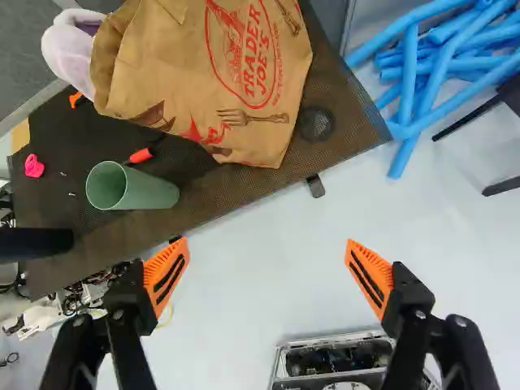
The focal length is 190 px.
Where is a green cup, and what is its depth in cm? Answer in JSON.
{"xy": [116, 186], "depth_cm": 39.6}
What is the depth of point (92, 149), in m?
0.568
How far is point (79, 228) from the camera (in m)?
0.548
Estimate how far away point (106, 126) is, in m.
0.566
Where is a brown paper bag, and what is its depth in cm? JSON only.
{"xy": [210, 72], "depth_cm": 26.3}
